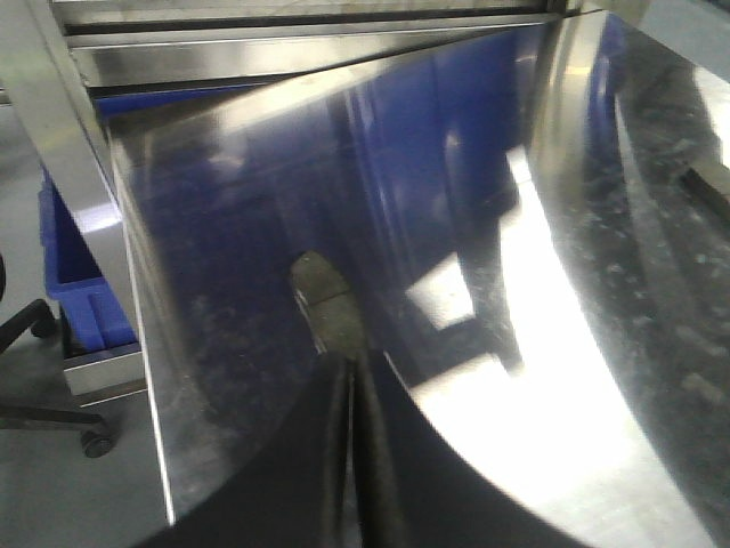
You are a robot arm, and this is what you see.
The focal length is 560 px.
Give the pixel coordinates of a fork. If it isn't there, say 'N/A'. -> N/A
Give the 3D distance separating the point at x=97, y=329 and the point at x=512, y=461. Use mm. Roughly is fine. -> 720
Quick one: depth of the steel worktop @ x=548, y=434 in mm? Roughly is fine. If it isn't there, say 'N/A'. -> 325
